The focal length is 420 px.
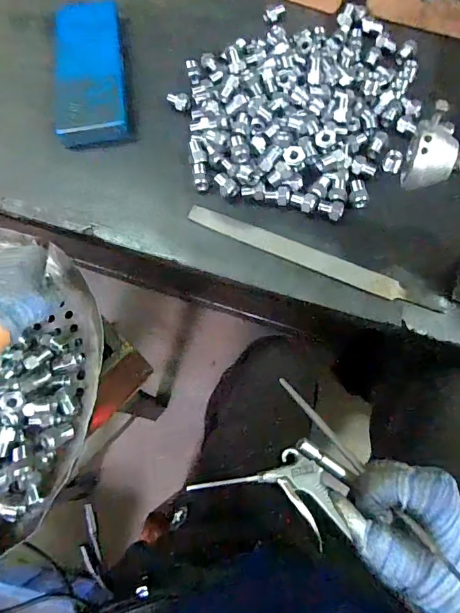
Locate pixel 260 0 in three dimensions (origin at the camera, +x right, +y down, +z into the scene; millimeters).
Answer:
(48, -482, 628)

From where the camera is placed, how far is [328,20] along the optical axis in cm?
58.7

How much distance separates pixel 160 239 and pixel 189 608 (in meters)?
0.389

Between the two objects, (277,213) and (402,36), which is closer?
(277,213)

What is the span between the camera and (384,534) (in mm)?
271

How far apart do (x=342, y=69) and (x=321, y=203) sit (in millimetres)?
187

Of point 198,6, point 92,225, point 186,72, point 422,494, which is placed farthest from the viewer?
point 198,6

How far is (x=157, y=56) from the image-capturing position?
59.7 centimetres

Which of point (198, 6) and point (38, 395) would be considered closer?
point (38, 395)

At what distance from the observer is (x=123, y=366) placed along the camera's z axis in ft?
2.118

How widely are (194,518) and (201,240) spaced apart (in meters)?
0.326

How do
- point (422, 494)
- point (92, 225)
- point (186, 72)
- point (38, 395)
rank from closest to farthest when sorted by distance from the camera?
point (422, 494) < point (38, 395) < point (92, 225) < point (186, 72)

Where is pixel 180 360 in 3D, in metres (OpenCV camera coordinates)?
(-0.121, 0.126, 1.044)

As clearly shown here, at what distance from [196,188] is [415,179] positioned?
0.266 meters

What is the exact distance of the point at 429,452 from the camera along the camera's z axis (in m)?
0.525

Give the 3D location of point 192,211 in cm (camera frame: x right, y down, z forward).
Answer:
(-4.5, -11.6, 50.6)

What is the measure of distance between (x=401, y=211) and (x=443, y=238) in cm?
5.6

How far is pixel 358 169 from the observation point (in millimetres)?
497

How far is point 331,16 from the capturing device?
0.589 m

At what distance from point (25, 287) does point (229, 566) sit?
36.4 cm

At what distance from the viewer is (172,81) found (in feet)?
1.880

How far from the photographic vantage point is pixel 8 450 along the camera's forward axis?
44.6 centimetres

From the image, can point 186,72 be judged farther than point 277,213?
Yes
